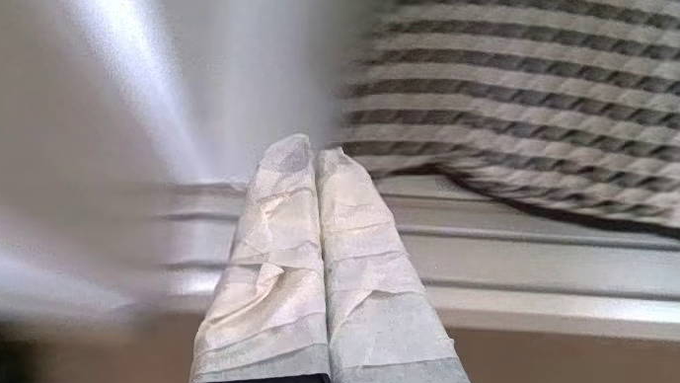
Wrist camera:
Find the distance between point (624, 271) and the camera. Give it in m. Format: JSON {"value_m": 0.562}
Report the depth value at point (455, 314). Give it in m. Format: JSON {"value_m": 0.544}
Point (257, 87) — depth, in m? Format: JSON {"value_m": 0.553}
distance from point (624, 271) to point (354, 33), in m? Format: JSON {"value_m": 0.299}
Q: distance between point (480, 251) and point (455, 314), in m? Format: JSON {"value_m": 0.056}
Need depth of point (486, 271) from the camera. Give it in m. Format: JSON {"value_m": 0.548}
From this vantage point, how far off is point (480, 251), in m? Format: JSON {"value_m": 0.551}
Depth of point (354, 33) from the viewer, in m? Format: JSON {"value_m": 0.568}
